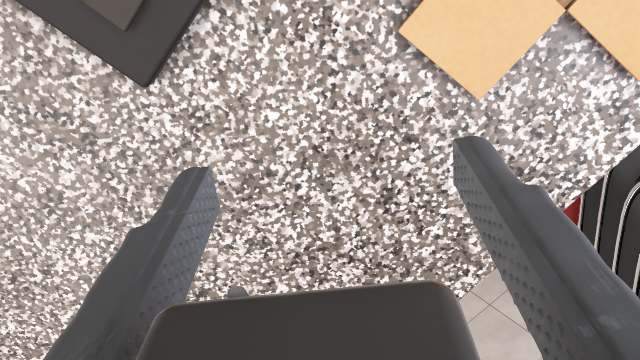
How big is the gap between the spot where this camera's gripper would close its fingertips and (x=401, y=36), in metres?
0.214

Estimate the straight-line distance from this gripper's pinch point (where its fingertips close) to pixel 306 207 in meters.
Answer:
0.246

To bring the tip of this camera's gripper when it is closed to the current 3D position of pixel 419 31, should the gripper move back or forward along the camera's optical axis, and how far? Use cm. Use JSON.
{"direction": "forward", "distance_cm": 17.0}

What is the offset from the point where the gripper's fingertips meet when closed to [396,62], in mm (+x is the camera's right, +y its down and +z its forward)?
(51, -83, 189)

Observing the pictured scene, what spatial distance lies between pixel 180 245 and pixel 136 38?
0.247 meters

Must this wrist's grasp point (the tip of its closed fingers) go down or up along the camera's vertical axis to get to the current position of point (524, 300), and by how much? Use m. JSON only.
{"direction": "down", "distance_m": 0.028}

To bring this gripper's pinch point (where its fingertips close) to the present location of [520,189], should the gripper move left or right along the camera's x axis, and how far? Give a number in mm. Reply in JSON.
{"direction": "right", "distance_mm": 46}

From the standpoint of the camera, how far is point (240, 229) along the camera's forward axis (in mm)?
423

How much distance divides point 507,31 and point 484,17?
1.9cm

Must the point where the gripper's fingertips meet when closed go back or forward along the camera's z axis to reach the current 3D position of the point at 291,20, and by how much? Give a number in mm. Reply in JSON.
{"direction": "forward", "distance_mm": 177}

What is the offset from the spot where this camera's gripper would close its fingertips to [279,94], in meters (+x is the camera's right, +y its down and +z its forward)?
(-0.035, -0.062, 0.201)

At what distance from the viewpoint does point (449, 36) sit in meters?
0.340

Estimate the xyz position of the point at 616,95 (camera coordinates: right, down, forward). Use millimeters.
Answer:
(220, -63, 367)

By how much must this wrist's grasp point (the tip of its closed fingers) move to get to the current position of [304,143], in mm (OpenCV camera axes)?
(-16, -27, 218)

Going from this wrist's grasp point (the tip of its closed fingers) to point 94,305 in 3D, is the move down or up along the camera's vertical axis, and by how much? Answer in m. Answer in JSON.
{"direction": "down", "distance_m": 0.029}

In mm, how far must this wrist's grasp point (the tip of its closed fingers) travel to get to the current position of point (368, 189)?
239

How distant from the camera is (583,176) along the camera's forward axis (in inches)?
15.61

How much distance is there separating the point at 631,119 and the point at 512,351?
1.440 metres

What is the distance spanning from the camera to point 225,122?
38.0cm

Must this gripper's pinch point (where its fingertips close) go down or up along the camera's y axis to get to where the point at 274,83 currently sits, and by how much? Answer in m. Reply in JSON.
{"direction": "up", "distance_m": 0.070}
